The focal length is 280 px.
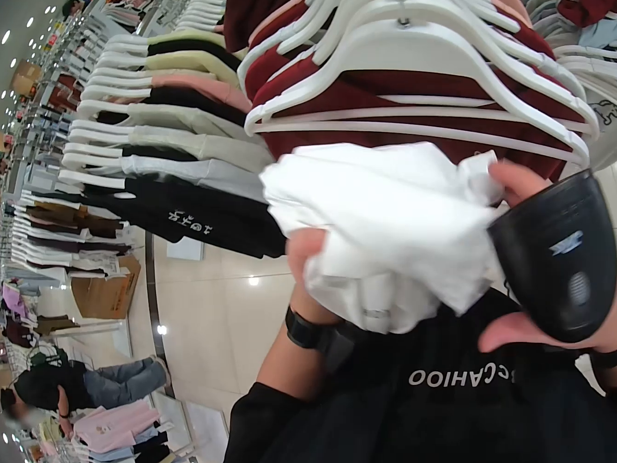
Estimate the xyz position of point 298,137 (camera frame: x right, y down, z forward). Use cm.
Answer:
(-1.6, -12.6, 36.7)

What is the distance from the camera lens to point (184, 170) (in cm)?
34.1

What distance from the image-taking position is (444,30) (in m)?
0.111

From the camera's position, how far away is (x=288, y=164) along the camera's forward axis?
0.221 m

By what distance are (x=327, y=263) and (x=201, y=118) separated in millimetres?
312

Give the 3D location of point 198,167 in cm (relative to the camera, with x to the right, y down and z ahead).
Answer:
(-14.8, -8.3, 35.3)

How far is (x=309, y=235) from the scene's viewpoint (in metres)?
0.223

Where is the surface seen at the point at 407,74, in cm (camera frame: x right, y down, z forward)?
(7.6, -13.0, 19.7)

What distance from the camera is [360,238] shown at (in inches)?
7.43

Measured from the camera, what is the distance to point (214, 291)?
169.5 cm

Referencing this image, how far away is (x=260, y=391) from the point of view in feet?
1.111

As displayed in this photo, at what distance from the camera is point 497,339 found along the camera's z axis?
0.140m

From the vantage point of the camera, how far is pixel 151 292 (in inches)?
76.67
